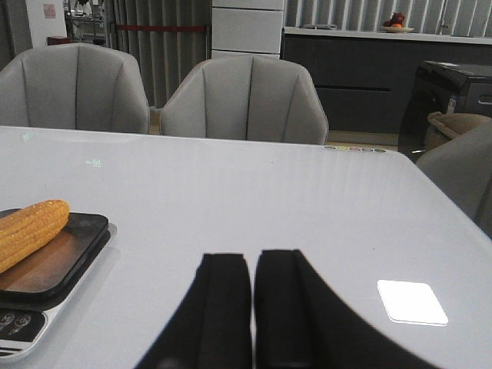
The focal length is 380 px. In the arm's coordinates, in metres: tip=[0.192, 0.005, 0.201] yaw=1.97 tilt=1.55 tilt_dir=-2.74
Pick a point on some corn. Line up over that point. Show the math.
Corn: at (27, 231)
Going straight down, the gripper lands at: (253, 279)
Offset right in the picture ≈ -0.209 m
Offset up in the picture ≈ 0.220 m
Picture right, in the arm's axes = (cos(yaw), sin(yaw)) = (cos(1.97), sin(1.97)) = (-0.389, 0.921)
Picture up, in the arm's axes = (-sin(yaw), cos(yaw)) = (-0.921, -0.389)
Move = offset right × picture right + offset up × picture up = -0.209 × (-0.389, 0.921) + 0.220 × (-0.921, -0.389) = (-0.121, -0.278) m
Target = tip + move = (0.192, 0.005) + (-0.121, -0.278) = (0.071, -0.273) m
Distance to move = √((-0.121)² + (-0.278)²) = 0.303 m
Lined up before moving (within 0.02 m)? 0.303 ≥ 0.02, so no
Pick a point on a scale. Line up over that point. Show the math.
Scale: at (58, 262)
Going straight down, the gripper lands at: (253, 279)
Offset right in the picture ≈ -0.183 m
Offset up in the picture ≈ 0.214 m
Picture right, in the arm's axes = (cos(yaw), sin(yaw)) = (cos(1.97), sin(1.97)) = (-0.389, 0.921)
Picture up, in the arm's axes = (-sin(yaw), cos(yaw)) = (-0.921, -0.389)
Move = offset right × picture right + offset up × picture up = -0.183 × (-0.389, 0.921) + 0.214 × (-0.921, -0.389) = (-0.126, -0.252) m
Target = tip + move = (0.192, 0.005) + (-0.126, -0.252) = (0.066, -0.247) m
Distance to move = √((-0.126)² + (-0.252)²) = 0.282 m
Lined up before moving (within 0.02 m)? 0.282 ≥ 0.02, so no
